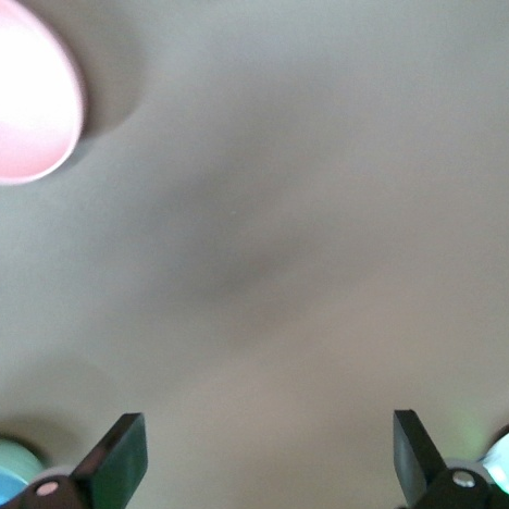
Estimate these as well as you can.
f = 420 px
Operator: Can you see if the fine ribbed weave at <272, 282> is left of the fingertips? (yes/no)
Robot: There isn't a fine ribbed weave in this view.
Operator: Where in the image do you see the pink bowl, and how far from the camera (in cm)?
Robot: <9, 91>, 33.6 centimetres
